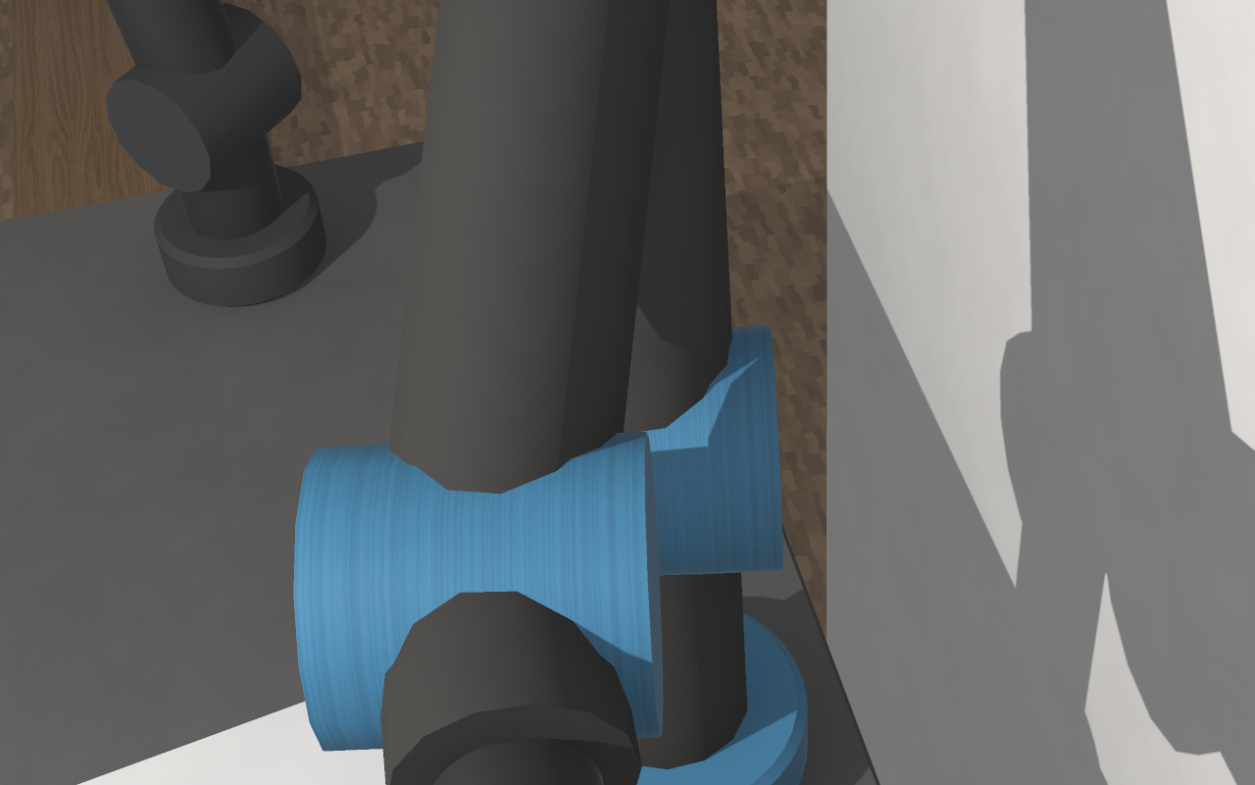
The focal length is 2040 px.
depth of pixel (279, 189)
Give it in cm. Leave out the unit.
110.1
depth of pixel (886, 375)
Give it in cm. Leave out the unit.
124.2
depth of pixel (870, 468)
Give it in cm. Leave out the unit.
134.1
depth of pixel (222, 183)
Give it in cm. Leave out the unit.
105.7
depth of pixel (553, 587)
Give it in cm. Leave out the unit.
55.5
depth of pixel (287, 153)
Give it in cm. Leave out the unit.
231.7
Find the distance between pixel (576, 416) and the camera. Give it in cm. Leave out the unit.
57.7
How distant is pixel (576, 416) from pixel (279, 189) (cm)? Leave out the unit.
56.4
